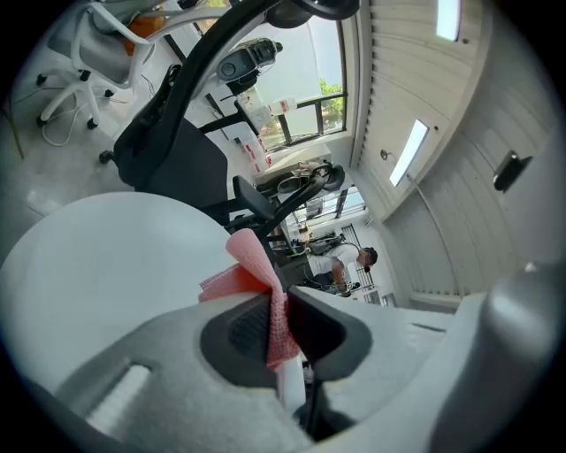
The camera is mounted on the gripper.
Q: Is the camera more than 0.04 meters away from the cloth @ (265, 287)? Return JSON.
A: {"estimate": true}
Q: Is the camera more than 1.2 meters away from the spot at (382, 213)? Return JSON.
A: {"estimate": true}
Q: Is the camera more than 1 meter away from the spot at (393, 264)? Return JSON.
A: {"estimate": true}
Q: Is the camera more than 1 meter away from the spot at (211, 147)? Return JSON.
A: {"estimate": false}
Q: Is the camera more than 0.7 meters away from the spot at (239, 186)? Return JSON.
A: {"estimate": false}
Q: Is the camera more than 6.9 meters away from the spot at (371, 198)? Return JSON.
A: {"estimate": false}
